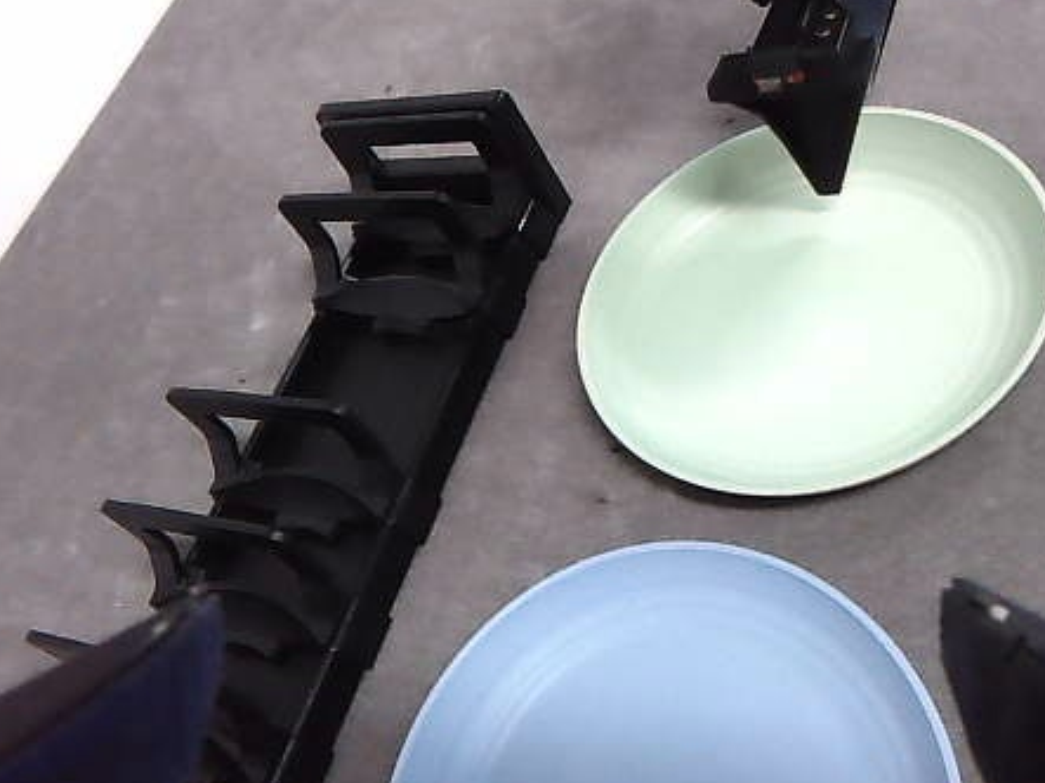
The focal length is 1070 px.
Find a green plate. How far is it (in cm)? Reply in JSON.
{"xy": [784, 338], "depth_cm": 45.8}
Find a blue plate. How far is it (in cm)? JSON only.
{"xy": [685, 762], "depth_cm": 37.5}
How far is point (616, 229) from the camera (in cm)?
53.7
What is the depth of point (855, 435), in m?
0.42
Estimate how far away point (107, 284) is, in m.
0.69
